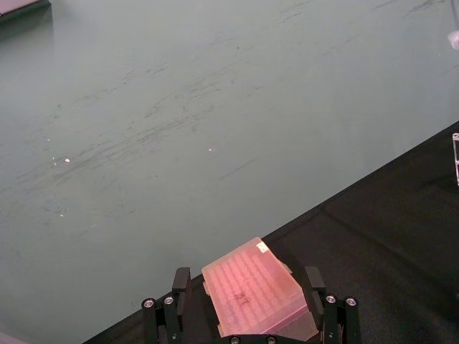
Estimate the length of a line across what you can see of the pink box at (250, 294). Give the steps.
Physical size ≈ 7.4 cm
Edge pixels: (216, 312), (290, 274)
Size in the image = √((290 − 216)² + (312 − 274)²) = 83 px
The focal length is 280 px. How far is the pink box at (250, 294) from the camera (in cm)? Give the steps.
Depth = focal length × physical size / size in the image = 280 × 7.4 / 83 = 25.0 cm
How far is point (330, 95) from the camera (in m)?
0.820
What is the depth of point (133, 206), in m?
0.695
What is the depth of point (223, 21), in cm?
68.0
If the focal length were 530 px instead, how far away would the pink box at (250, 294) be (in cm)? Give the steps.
Depth = focal length × physical size / size in the image = 530 × 7.4 / 83 = 47.3 cm
